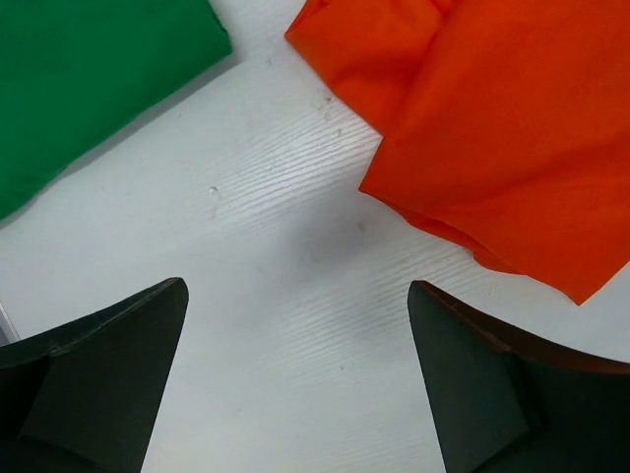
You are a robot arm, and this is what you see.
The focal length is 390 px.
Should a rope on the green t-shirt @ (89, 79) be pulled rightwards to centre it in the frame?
yes
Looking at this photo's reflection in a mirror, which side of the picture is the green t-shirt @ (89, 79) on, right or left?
right
